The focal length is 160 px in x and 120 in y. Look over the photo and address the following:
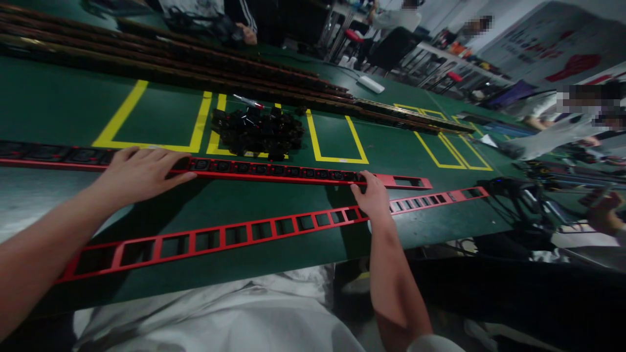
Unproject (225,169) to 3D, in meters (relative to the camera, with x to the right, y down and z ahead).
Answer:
(-0.168, -0.018, 0.326)

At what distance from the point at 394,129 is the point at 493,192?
48.9 centimetres

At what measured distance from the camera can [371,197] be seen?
1.173 ft

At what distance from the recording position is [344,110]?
0.605 metres

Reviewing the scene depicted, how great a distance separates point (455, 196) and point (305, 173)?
530 mm

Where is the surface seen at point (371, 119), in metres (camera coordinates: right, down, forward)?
(0.273, -0.315, 0.647)

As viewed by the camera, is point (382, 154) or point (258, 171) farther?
point (382, 154)

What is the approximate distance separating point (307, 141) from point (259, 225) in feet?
1.116

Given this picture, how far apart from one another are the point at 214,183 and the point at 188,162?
7.2 centimetres

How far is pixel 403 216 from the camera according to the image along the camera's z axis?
0.442 m

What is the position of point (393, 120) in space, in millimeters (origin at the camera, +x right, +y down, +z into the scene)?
(383, -323, 677)

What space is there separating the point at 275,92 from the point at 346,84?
49.0 cm

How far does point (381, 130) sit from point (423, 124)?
0.244 m

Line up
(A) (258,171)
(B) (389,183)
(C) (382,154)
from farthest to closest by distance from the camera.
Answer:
(C) (382,154) > (B) (389,183) > (A) (258,171)

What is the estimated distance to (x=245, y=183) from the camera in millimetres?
340

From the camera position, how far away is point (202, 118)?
0.412m

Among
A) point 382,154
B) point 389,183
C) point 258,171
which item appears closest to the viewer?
point 258,171

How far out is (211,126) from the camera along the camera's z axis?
0.403 m

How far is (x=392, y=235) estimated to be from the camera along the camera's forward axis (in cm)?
32.4

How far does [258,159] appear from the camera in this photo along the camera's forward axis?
398 mm

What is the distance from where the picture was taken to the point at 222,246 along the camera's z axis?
263 millimetres

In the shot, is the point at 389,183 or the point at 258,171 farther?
the point at 389,183
